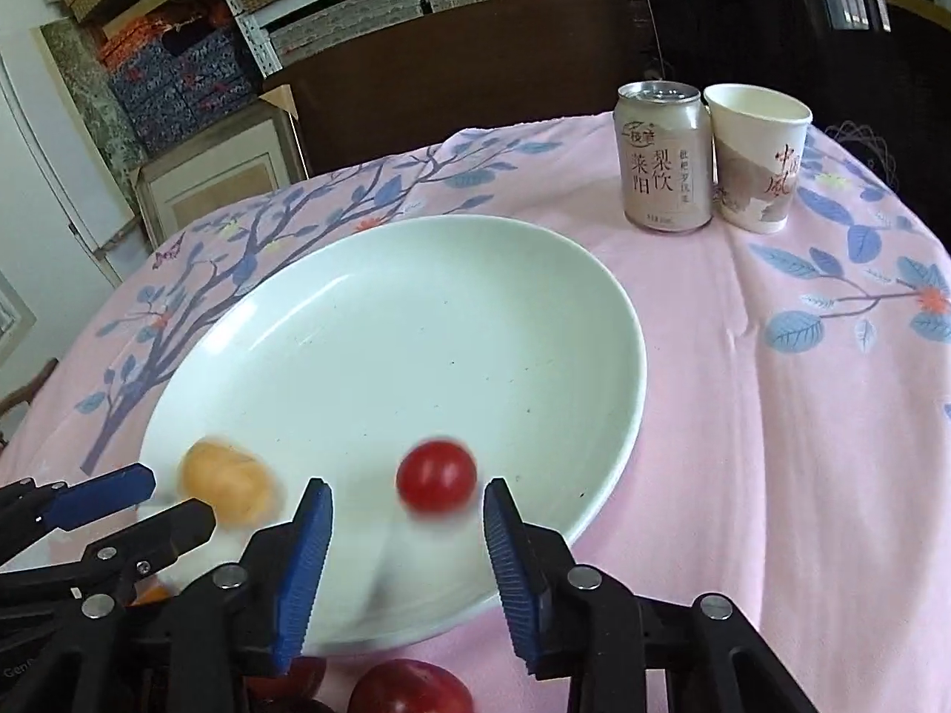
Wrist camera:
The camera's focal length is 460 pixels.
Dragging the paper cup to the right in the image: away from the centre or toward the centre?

Away from the centre.

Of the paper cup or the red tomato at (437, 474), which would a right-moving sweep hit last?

The paper cup.

